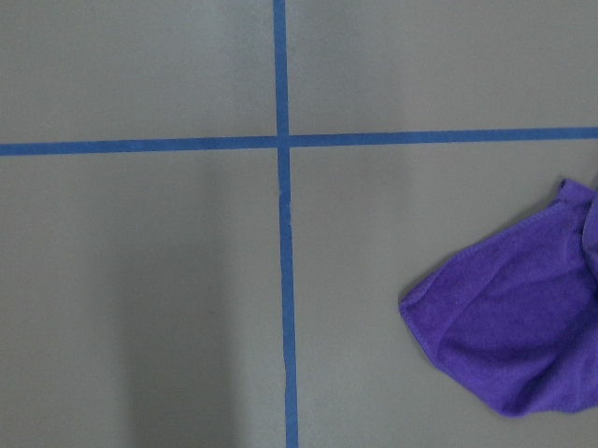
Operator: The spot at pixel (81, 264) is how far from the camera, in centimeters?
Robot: ~35.1 cm.
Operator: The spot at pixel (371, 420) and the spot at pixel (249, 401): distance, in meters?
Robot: ~0.100 m.
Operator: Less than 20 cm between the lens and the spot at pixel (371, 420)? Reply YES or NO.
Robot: NO.
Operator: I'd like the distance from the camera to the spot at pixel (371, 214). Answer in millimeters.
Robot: ~359 mm.
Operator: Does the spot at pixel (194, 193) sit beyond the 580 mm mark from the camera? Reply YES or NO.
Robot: NO.
